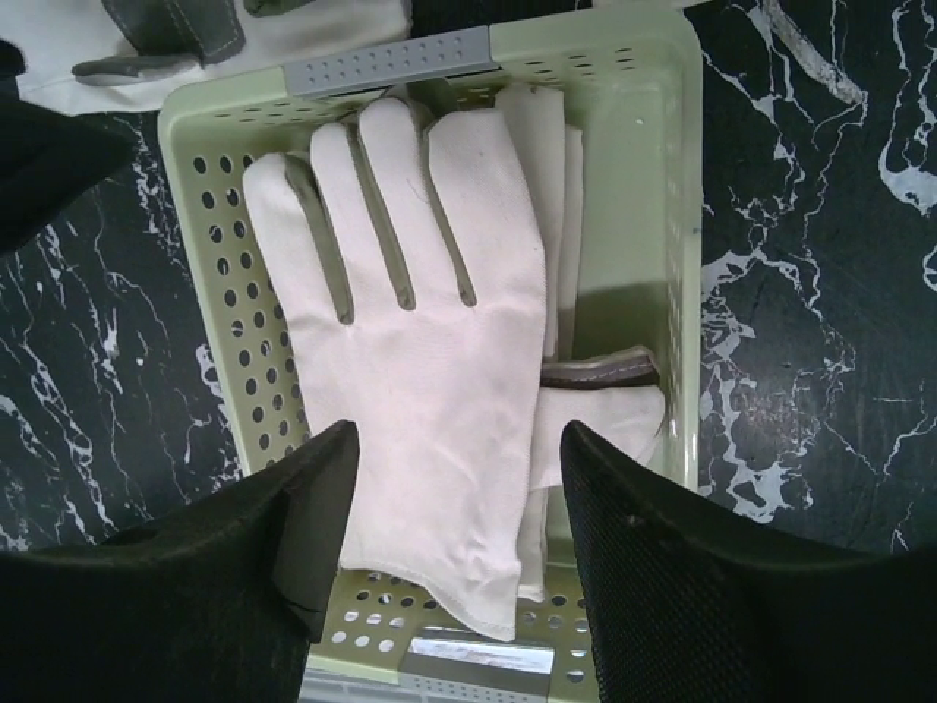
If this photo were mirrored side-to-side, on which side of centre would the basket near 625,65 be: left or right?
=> left
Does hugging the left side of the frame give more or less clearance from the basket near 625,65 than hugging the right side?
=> more
